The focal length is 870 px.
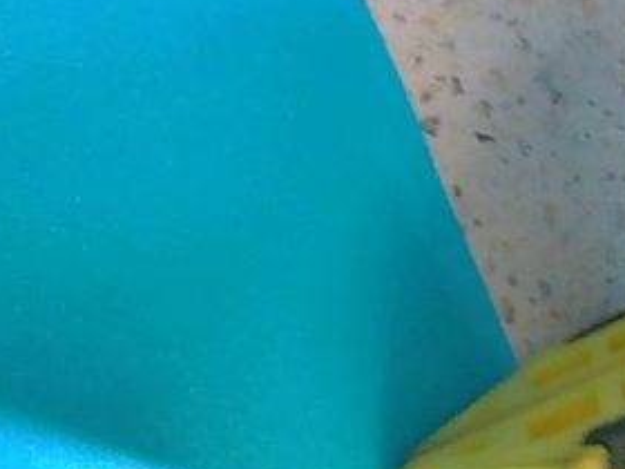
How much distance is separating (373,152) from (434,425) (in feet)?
0.144

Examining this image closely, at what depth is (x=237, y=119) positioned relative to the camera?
0.125 metres

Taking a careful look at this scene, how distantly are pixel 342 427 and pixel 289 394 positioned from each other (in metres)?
0.010

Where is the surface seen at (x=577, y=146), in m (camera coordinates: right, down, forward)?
(0.050, -0.017, 0.161)

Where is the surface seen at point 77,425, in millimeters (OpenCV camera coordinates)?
(-29, 23, 107)

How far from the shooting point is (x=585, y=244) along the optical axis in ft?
0.523

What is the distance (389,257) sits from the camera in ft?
0.444

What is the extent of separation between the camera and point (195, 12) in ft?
0.404

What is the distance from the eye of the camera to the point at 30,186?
10.8 centimetres

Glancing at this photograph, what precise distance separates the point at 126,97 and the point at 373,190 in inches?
1.60

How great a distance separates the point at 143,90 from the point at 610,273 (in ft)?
0.310

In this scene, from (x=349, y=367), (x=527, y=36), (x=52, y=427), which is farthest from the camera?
(x=527, y=36)

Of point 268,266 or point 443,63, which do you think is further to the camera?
point 443,63

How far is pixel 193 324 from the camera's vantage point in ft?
0.384

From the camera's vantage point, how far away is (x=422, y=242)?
13.9 cm

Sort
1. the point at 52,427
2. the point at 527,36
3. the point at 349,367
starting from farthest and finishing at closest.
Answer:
the point at 527,36 > the point at 349,367 > the point at 52,427

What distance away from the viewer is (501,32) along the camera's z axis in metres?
0.155

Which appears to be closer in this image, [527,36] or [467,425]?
[467,425]

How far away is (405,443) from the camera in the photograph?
13.2cm

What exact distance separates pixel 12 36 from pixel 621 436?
87mm

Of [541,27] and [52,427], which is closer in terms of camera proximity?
[52,427]

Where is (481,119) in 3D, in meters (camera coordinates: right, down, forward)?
(0.029, -0.020, 0.149)
